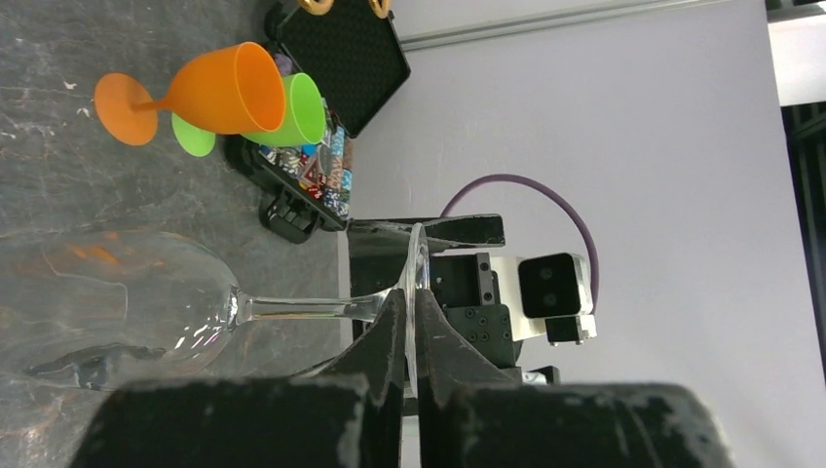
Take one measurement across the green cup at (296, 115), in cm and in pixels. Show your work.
Physical span ≈ 9.3 cm
Opposite edges: (274, 146), (318, 88)
Apparent span = √((318 - 274)² + (146 - 88)²) = 73 px
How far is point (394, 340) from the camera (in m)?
0.090
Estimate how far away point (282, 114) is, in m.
0.443
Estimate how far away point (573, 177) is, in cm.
89.6
